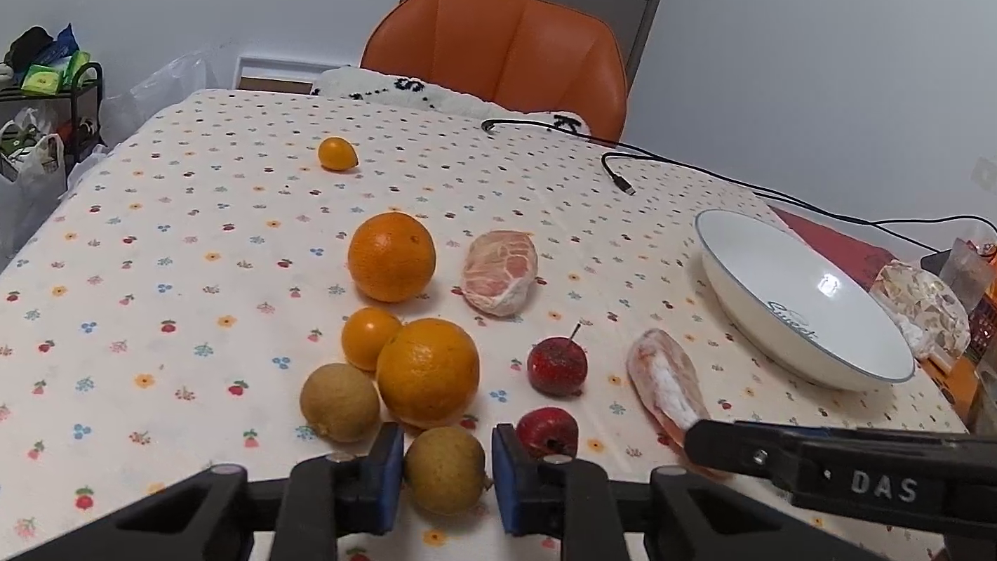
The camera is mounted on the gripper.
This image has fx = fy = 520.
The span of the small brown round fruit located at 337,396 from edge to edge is 3 centimetres.
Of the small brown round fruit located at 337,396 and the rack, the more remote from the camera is the rack.
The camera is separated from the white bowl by 36 centimetres.
